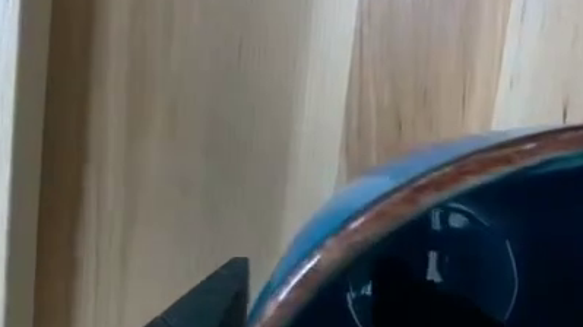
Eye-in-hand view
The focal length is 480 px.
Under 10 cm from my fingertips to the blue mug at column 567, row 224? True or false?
True
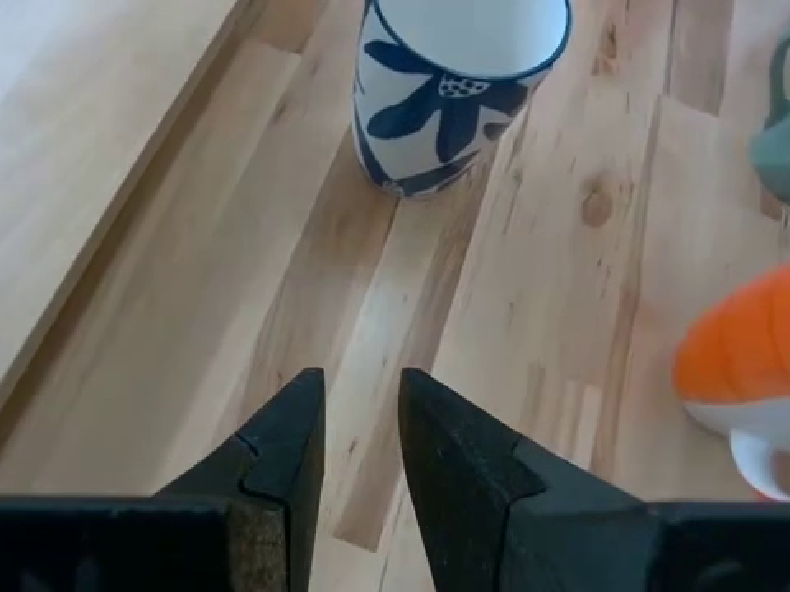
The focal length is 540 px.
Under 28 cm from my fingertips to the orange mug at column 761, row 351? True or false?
True
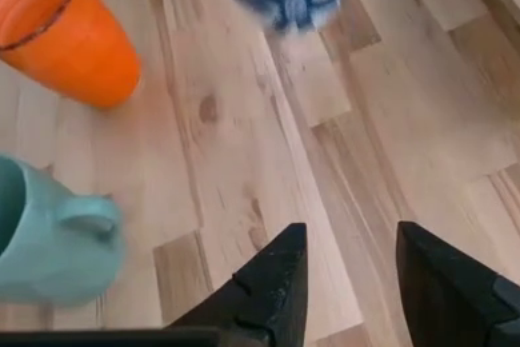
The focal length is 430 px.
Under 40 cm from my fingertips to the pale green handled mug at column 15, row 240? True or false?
True
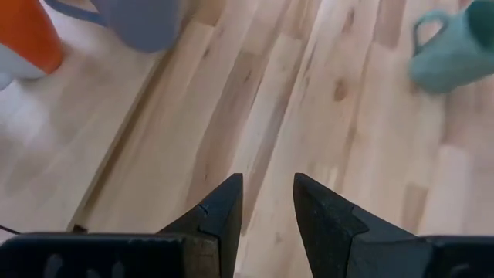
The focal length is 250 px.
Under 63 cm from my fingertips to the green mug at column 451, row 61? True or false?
True
